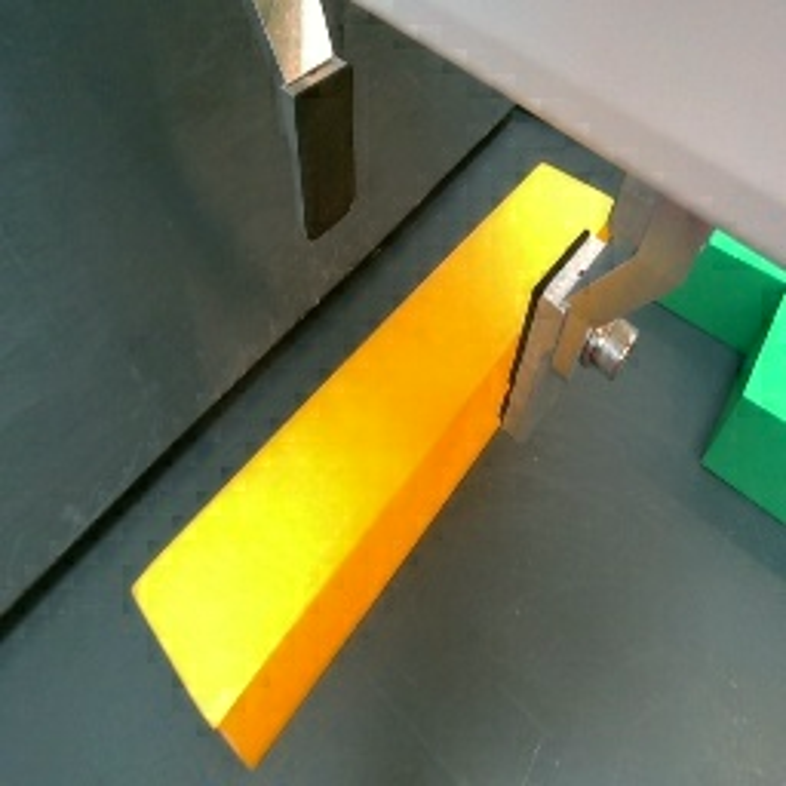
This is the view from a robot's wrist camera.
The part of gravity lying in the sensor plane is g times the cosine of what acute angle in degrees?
roughly 49°
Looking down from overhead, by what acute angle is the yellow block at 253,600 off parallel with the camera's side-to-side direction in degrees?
roughly 48°
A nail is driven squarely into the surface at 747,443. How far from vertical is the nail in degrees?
roughly 90°
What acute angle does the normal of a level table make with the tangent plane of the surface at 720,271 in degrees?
roughly 2°
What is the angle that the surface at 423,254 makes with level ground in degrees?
roughly 0°
